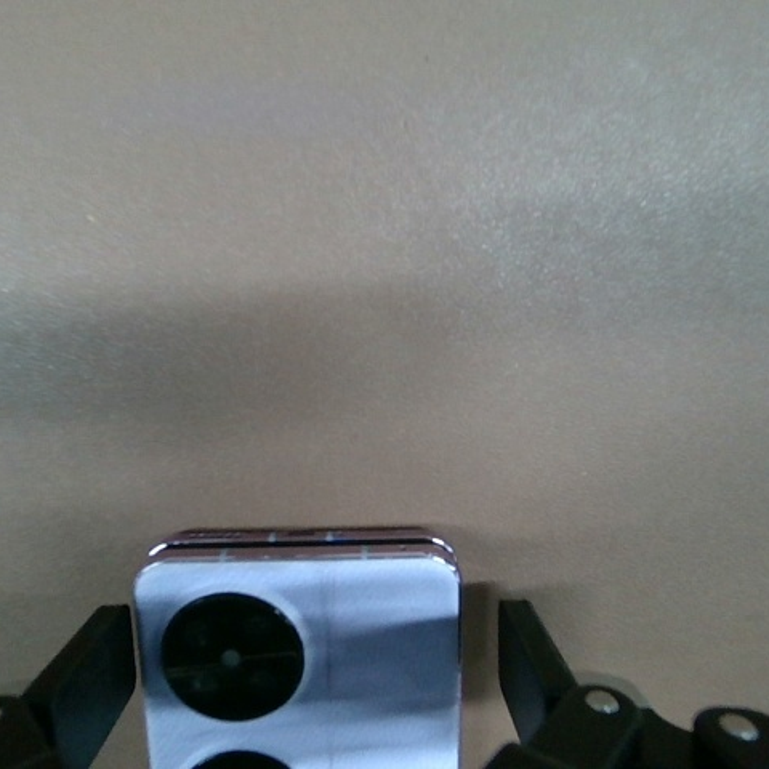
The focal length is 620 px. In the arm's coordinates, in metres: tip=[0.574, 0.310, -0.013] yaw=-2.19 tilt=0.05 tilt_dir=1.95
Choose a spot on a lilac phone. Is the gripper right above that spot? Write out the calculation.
Lilac phone: pixel (298, 649)
Going straight down, the gripper lands at: (317, 612)
Gap right in the image ≈ -0.001 m
Gap up in the image ≈ 0.005 m (as if seen from straight overhead; perspective puts the point's pixel below the landing spot)
Image right, in the arm's axes = (cos(yaw), sin(yaw)) = (cos(-2.19), sin(-2.19)) = (-0.580, -0.814)
Image up, in the arm's axes = (-sin(yaw), cos(yaw)) = (0.814, -0.580)
Move = gap right × image right + gap up × image up = -0.001 × (-0.580, -0.814) + 0.005 × (0.814, -0.580) = (0.005, -0.002) m
Target = tip + move = (0.574, 0.310) + (0.005, -0.002) = (0.579, 0.308) m
Distance to move = √(0.005² + (-0.002)²) = 0.005 m
Lined up (within 0.02 m)? 0.005 < 0.02, so yes
